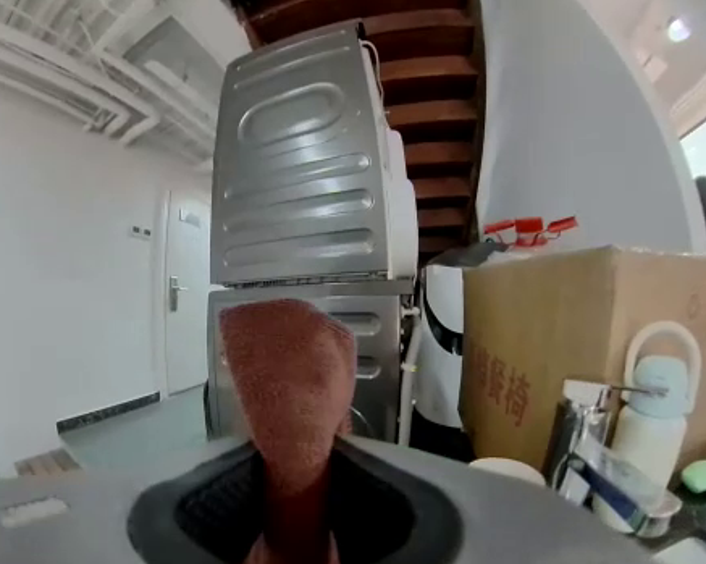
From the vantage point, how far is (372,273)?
53.4 centimetres

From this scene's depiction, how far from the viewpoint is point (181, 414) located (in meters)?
1.41

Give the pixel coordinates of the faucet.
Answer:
[580, 451]

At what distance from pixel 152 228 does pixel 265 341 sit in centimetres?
238.6

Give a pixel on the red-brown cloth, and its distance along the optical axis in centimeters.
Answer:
(280, 391), 8.2 centimeters

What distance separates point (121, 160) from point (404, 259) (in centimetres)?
234.2

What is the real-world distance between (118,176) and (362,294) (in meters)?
2.24

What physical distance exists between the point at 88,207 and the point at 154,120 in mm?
829

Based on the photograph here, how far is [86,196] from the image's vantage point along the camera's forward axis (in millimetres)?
1095

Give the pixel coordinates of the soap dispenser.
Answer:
(656, 391)

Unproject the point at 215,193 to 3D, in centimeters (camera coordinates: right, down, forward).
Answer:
(-38.3, -27.1, 62.2)

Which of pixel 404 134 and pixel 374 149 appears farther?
pixel 404 134

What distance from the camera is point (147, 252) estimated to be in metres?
1.62

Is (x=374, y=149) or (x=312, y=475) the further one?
(x=374, y=149)

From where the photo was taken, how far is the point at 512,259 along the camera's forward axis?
0.44 m

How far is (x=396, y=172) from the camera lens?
66.6 cm

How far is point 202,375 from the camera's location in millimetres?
2118

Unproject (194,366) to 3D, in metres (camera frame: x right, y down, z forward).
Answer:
(-1.589, 0.841, 2.030)

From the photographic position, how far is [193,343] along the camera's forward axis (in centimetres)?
204.8

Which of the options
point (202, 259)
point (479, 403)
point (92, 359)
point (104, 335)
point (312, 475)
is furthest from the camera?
point (202, 259)
